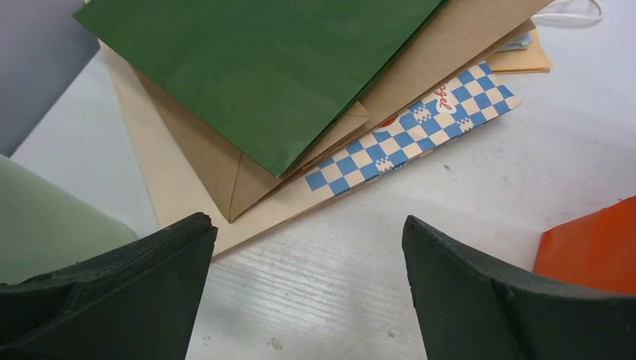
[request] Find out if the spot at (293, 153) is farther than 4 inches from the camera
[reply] yes
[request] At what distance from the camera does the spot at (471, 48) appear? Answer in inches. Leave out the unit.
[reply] 9.4
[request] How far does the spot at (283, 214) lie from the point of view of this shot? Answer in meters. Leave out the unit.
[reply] 0.214
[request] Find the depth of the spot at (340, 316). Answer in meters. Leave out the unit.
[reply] 0.203
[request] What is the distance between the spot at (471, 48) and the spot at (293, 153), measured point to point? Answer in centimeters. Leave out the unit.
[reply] 16.1
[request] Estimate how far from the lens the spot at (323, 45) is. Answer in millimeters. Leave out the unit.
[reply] 218
